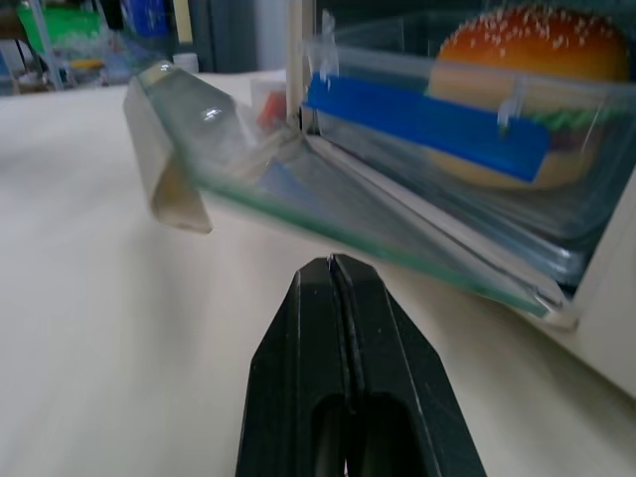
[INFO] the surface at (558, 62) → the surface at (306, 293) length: 17 cm
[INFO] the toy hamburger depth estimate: 17 cm
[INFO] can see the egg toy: NO
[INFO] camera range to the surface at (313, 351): 6 cm
